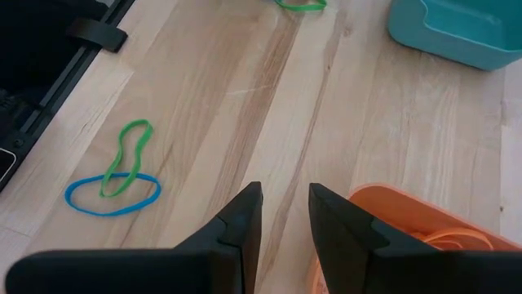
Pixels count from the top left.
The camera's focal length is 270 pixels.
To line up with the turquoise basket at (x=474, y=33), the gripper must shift right.
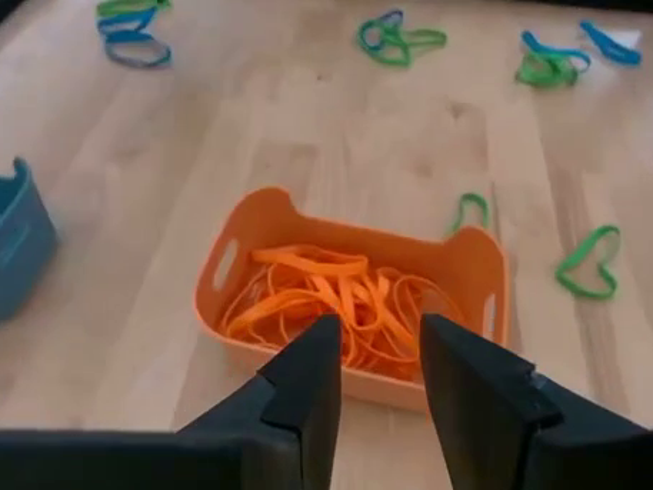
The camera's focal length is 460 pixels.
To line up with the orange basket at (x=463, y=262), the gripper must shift right.
